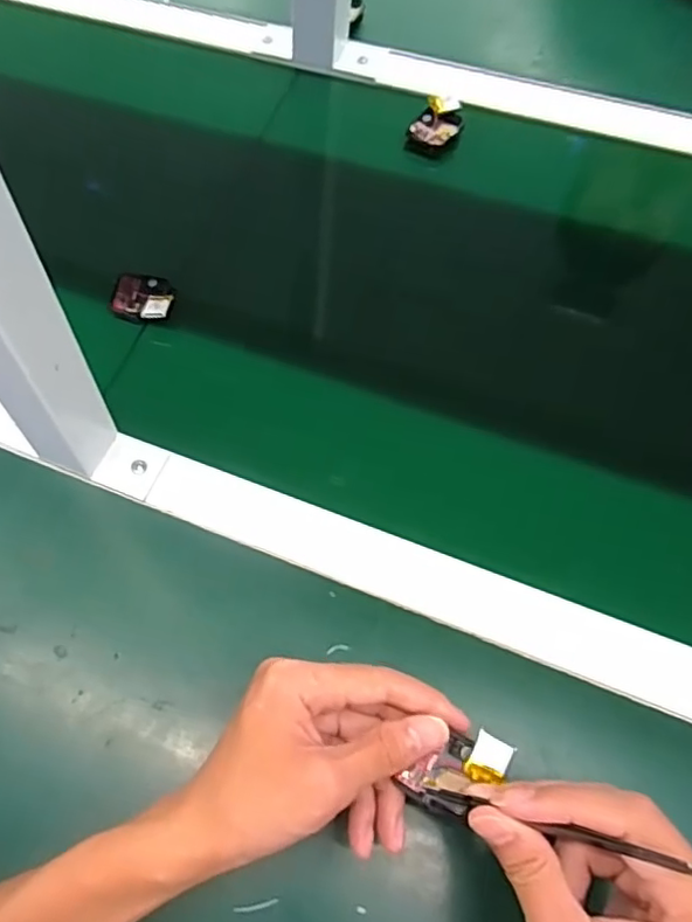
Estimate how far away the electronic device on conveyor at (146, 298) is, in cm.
48.5
